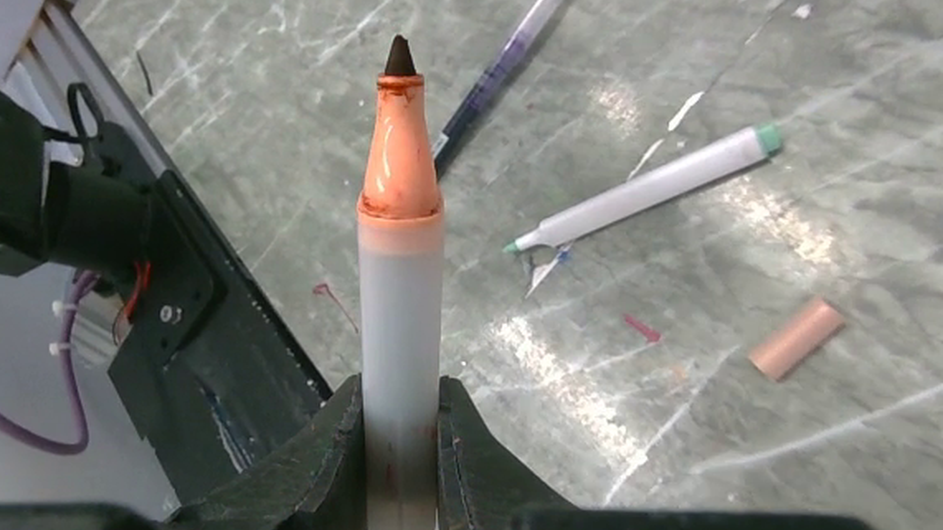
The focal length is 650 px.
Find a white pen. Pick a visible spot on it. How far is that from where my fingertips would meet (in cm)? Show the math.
Where the fingertips would meet: pixel (404, 394), depth ≈ 14.9 cm
White pen: pixel (750, 144), depth ≈ 23.2 cm
Forward = object depth - fingertip depth = 23.2 - 14.9 = 8.3 cm
Right of the fingertips ≈ 12.2 cm
Down from the fingertips ≈ -8.0 cm
Distance = sqrt(forward^2 + right^2 + down^2) = sqrt(8.3^2 + 12.2^2 + (-8.0)^2) = 16.8 cm
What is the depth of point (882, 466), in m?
0.205
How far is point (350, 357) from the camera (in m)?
0.332
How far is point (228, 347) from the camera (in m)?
0.380
